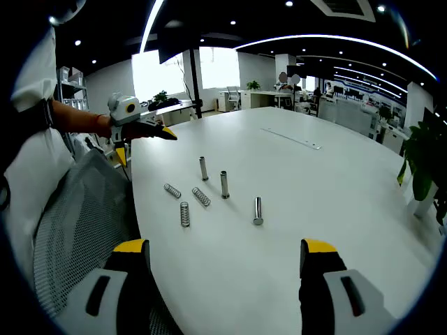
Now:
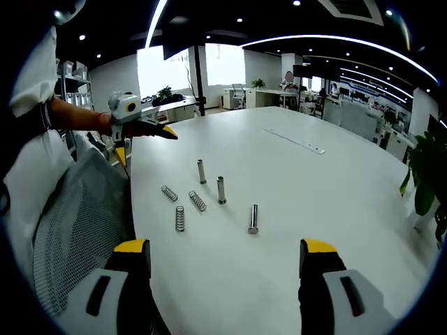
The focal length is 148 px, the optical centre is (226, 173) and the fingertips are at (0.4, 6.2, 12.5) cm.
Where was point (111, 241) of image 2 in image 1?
[114, 240]
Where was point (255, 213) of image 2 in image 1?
[259, 205]
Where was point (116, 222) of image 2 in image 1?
[118, 222]
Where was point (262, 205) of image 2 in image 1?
[265, 198]
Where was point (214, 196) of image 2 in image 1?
[217, 191]
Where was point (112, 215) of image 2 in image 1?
[114, 215]
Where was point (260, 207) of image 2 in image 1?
[263, 200]
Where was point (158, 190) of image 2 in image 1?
[161, 188]
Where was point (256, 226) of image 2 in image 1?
[261, 217]
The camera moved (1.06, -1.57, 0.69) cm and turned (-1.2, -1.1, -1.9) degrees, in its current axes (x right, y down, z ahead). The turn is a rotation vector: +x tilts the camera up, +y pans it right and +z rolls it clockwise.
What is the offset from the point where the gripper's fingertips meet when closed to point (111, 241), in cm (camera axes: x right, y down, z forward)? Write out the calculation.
Match in image 1: (114, 240)
Lens distortion: too large to triangulate
Depth by eye ≈ 18.5 cm
Right of the camera ≈ -20.7 cm
Down from the camera ≈ 12.3 cm
From the fingertips = (right, down, depth) - fingertips = (-20.7, 12.3, 18.5) - (0.4, 6.2, 12.5) = (-21.1, 6.1, 6.0) cm
Between the fingers? no
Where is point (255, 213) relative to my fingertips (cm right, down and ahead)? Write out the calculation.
Match in image 1: (259, 205)
Lens distortion: small
With the camera's turn undone = (259, 205) rotated by (1.2, 1.1, 1.9) degrees = (261, 203)
Disparity in y = 203 - 213 = -10 px
Pixels from centre = 203 - 173 = 30 px
Depth = (focal length * move down - pixels from centre * move ahead) / disparity = (148 * (-1.57) - 30 * 0.69) / (-10) = (-232.36 - 20.7) / (-10) = -253.06 / (-10) = 25.3 cm
Right of the camera ≈ 5.3 cm
Down from the camera ≈ 7.1 cm
From the fingertips = (right, down, depth) - fingertips = (5.3, 7.1, 25.3) - (0.4, 6.2, 12.5) = (4.9, 0.9, 12.8) cm
Between the fingers? no
